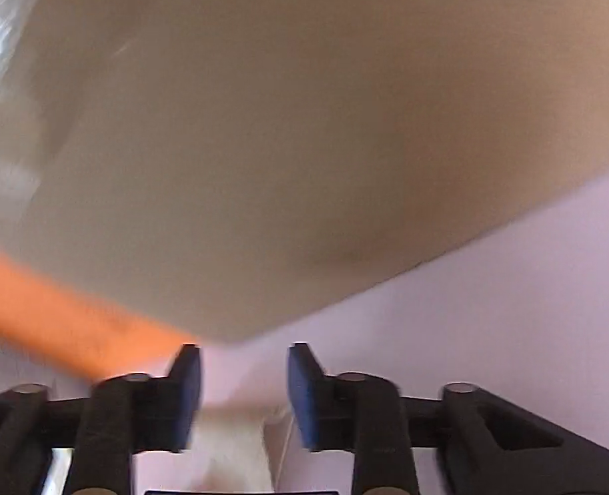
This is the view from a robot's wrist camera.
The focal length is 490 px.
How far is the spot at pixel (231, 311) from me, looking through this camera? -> 8.3 in
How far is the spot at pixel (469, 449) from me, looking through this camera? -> 2.8 in
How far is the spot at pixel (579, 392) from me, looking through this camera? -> 4.5 in
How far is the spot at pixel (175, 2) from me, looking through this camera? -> 3.5 in
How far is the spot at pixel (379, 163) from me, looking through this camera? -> 4.9 in
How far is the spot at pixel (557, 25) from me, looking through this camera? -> 3.4 in
